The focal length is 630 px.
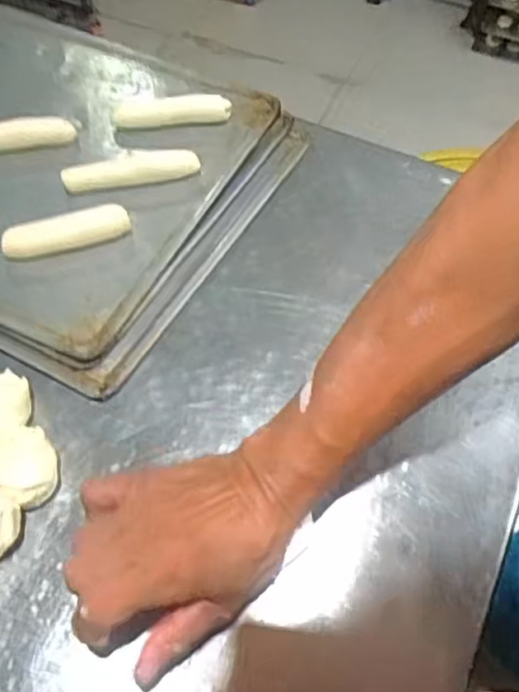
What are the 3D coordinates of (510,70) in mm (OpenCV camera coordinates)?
(845, -925, 2151)

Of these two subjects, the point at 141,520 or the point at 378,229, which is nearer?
the point at 141,520

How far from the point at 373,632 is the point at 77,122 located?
0.506 metres

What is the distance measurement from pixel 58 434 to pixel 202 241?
0.633ft

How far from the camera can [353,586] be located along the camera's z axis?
0.373 metres

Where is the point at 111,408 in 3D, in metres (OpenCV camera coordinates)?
(-0.105, 0.044, 0.446)

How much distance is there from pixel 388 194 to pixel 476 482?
279 millimetres

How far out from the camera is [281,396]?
1.477 ft

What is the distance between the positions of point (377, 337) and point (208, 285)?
0.699 ft

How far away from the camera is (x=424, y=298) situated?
1.002 ft

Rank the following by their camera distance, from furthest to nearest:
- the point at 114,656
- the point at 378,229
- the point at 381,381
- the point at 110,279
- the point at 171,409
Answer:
the point at 378,229, the point at 110,279, the point at 171,409, the point at 114,656, the point at 381,381

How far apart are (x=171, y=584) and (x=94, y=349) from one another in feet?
0.649

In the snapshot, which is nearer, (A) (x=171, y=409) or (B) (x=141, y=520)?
(B) (x=141, y=520)

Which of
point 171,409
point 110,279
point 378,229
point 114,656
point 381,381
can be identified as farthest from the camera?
point 378,229

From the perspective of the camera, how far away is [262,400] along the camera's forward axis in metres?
0.450

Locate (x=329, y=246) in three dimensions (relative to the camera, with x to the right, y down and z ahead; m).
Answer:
(0.059, -0.084, 0.536)

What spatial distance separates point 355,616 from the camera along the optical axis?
365mm

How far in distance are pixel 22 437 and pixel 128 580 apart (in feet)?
0.484

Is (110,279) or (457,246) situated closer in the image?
(457,246)

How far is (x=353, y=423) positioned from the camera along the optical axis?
1.087 feet

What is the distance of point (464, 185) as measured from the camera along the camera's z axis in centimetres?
28.8

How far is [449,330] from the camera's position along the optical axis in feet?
1.000

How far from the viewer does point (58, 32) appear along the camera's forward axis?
66.5 cm
